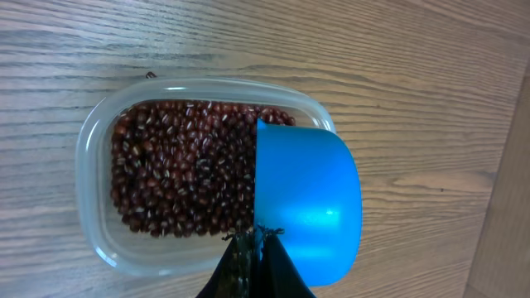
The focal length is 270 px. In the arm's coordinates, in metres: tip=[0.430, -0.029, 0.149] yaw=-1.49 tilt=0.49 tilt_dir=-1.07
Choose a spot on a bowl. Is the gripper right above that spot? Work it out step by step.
Bowl: pixel (142, 256)
Going straight down, the gripper lands at: (199, 168)
Gap right in the image ≈ -0.041 m
Gap up in the image ≈ -0.045 m
Image right, in the arm's axes = (cos(yaw), sin(yaw)) = (cos(-1.49), sin(-1.49)) = (0.081, -0.997)
Image up, in the arm's axes = (-sin(yaw), cos(yaw)) = (0.997, 0.081)
Move = gap right · image right + gap up · image up = -0.041 · (0.081, -0.997) + (-0.045) · (0.997, 0.081) = (-0.048, 0.037) m
New position = tip + move = (0.430, -0.029) + (-0.048, 0.037) = (0.382, 0.008) m
Distance to move = √((-0.048)² + 0.037²) = 0.061 m
Lined up (within 0.02 m)? 0.061 ≥ 0.02, so no
